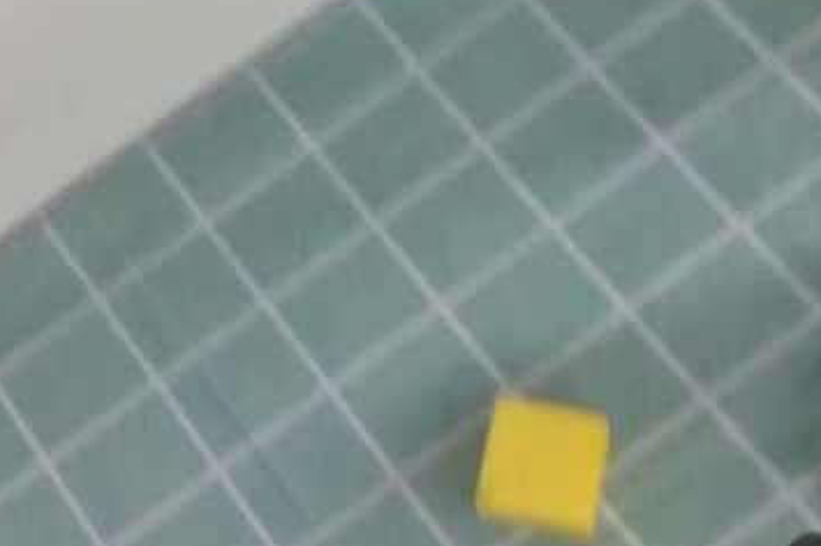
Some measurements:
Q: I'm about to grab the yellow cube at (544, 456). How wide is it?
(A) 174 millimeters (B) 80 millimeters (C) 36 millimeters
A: C
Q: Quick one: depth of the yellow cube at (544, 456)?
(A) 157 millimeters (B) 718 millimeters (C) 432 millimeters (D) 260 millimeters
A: C
